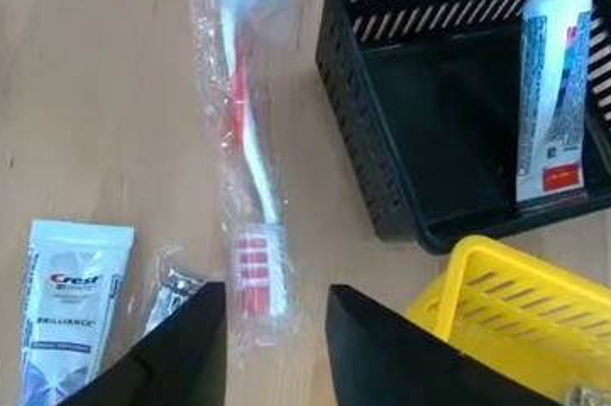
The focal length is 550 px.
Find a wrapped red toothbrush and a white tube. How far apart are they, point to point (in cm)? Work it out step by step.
Wrapped red toothbrush: at (251, 185), depth ≈ 22.0 cm
White tube: at (554, 66), depth ≈ 21.6 cm
Offset across the image ≈ 12.9 cm
Depth offset = 22.0 − 21.6 = 0.4 cm
Straight-line distance = √(offset across the image² + depth offset²) = √(12.9² + 0.4²) = 12.9 cm
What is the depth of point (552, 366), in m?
0.212
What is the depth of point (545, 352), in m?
0.209
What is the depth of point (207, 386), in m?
0.075
